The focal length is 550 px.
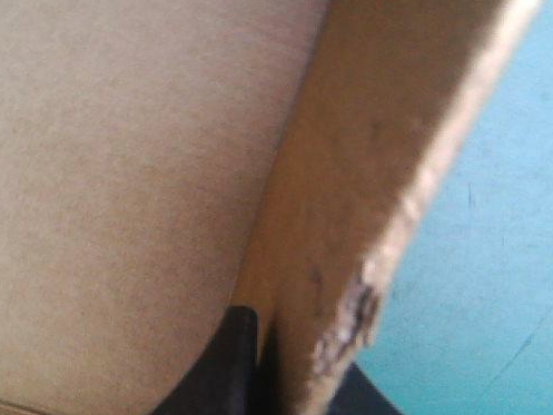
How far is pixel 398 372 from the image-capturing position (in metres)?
0.19

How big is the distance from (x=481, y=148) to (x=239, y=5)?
0.284 feet

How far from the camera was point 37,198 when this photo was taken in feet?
0.57

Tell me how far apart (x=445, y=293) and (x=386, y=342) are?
26 millimetres

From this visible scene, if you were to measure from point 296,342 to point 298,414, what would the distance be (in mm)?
12

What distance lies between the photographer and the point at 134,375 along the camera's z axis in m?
0.19

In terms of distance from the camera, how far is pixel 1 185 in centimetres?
17.2

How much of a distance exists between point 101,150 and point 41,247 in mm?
38

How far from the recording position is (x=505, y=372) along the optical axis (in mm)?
194

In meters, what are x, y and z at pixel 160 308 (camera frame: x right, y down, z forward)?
(-0.038, 0.034, 0.183)

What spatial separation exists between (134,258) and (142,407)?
0.05 meters

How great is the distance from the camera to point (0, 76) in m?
0.16

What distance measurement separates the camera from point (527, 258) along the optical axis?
0.18m

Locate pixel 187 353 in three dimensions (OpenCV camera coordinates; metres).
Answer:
(-0.030, 0.049, 0.186)

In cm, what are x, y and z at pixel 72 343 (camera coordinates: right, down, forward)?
(-6.8, 4.6, 18.5)

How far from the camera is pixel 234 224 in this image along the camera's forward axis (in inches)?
6.93

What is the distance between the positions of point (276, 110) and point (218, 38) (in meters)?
0.03

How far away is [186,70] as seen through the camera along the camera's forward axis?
16.5 cm
